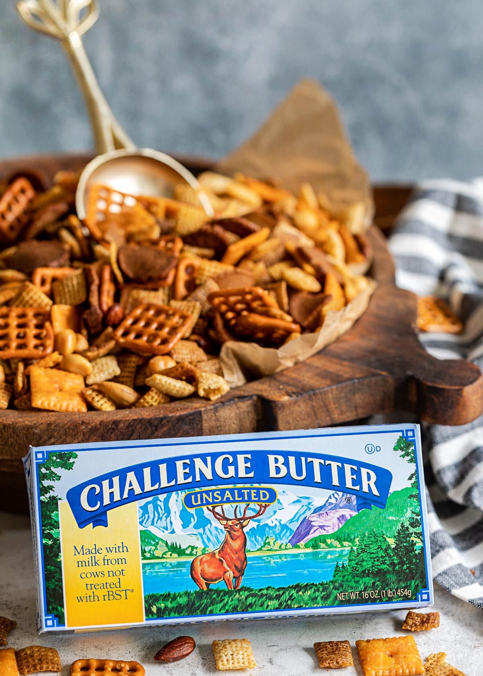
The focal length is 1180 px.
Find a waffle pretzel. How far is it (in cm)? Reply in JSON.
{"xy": [152, 328], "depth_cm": 52.6}
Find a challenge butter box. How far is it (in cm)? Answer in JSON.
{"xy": [230, 526], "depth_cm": 48.3}
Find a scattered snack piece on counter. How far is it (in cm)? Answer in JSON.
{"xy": [436, 316], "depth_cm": 66.7}
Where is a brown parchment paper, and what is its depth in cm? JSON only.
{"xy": [295, 163], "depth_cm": 71.4}
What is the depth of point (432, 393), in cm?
51.3
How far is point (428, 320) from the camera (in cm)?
66.1
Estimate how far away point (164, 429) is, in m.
0.487
